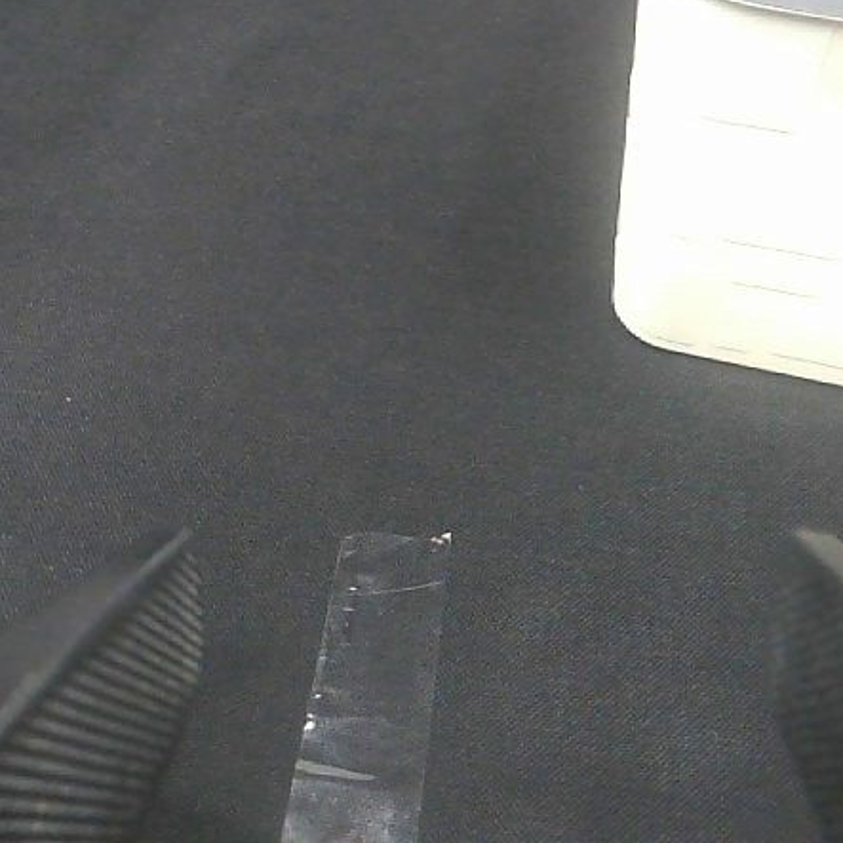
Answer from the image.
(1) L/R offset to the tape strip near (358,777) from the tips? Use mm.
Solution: About 41 millimetres to the left, I think.
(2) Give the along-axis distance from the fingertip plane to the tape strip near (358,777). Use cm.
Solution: 15.3 centimetres ahead.
